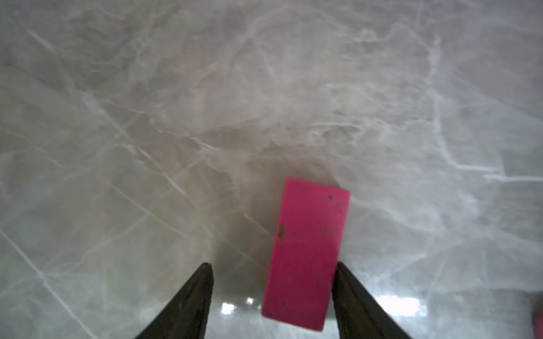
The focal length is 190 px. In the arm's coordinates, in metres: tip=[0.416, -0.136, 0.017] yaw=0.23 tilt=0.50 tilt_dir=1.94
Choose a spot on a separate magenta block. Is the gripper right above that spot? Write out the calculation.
Separate magenta block: at (307, 252)
Going straight down, the gripper lands at: (270, 274)
Error right in the image ≈ 0.017 m
Error up in the image ≈ 0.015 m
Image right, in the arm's axes = (cos(yaw), sin(yaw)) = (cos(0.23), sin(0.23)) = (0.974, 0.228)
Image up, in the arm's axes = (-sin(yaw), cos(yaw)) = (-0.228, 0.974)
Move = error right × image right + error up × image up = 0.017 × (0.974, 0.228) + 0.015 × (-0.228, 0.974) = (0.013, 0.018) m
Target = tip + move = (0.416, -0.136) + (0.013, 0.018) = (0.429, -0.118) m
Distance to move = √(0.013² + 0.018²) = 0.022 m
Lined up (within 0.02 m)? 0.022 ≥ 0.02, so no
